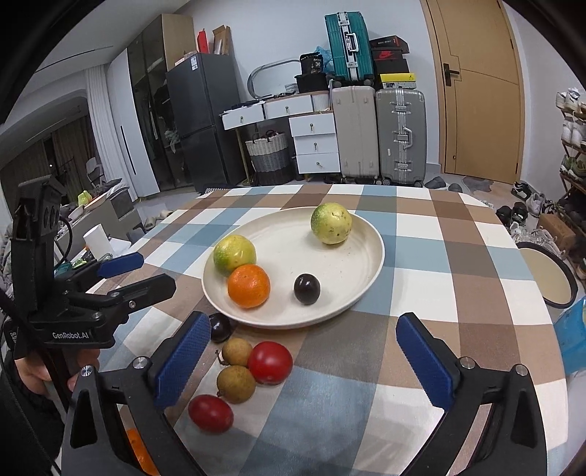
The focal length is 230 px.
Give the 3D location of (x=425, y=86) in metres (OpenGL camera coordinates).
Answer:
(1.027, 1.418, -1.299)

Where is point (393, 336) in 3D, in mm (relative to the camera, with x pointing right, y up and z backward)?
(73, -67, -164)

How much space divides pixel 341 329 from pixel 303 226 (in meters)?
0.17

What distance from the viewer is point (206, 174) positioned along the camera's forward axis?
202.5cm

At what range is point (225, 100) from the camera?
167.0 centimetres

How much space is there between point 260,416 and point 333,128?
1.67m

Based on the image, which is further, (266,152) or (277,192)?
(266,152)

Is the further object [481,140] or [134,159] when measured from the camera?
[134,159]

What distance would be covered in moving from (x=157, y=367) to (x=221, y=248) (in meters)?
0.17

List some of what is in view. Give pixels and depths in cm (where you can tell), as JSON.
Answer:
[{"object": "dark plum", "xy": [307, 288], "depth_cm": 19.4}, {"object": "plate", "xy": [363, 286]}]

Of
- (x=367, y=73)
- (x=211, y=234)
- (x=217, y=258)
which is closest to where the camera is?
(x=217, y=258)

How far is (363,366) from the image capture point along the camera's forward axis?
0.15 meters

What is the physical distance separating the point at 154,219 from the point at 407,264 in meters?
2.18

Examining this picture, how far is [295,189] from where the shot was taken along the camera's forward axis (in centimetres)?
46.3

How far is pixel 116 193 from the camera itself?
4.067 feet

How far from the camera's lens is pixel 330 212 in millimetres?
246

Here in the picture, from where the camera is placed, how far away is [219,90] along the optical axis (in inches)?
62.16

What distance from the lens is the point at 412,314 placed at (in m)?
0.10
